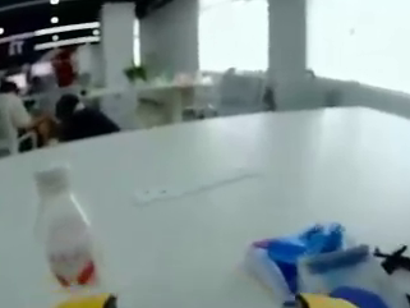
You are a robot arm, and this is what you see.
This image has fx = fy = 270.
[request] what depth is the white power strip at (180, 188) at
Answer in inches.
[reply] 21.7 in
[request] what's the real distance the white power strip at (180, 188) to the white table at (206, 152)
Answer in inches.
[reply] 9.4 in
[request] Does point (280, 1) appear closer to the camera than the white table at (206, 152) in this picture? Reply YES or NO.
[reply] NO
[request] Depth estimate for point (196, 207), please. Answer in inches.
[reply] 18.8 in
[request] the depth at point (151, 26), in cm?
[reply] 599.3 cm
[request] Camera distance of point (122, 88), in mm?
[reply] 3182 mm
